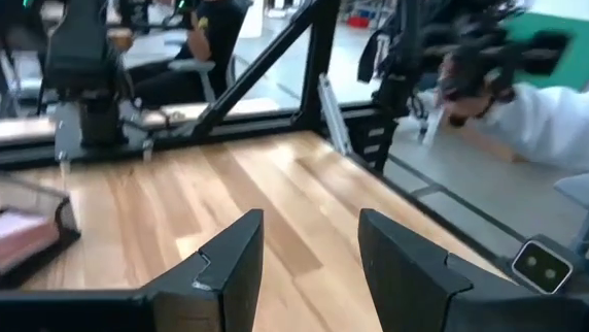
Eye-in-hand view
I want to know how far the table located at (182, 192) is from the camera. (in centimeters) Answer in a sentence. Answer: The table located at (182, 192) sits 43 cm from the camera.
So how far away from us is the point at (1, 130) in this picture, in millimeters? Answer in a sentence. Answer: The camera is separated from the point at (1, 130) by 496 mm.
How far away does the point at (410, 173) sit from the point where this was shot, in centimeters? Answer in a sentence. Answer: In camera coordinates, the point at (410, 173) has a depth of 246 cm.
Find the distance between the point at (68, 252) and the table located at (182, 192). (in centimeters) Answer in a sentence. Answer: distance from the point at (68, 252) to the table located at (182, 192) is roughly 14 cm
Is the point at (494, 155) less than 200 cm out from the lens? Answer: no
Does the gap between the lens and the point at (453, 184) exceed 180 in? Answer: no
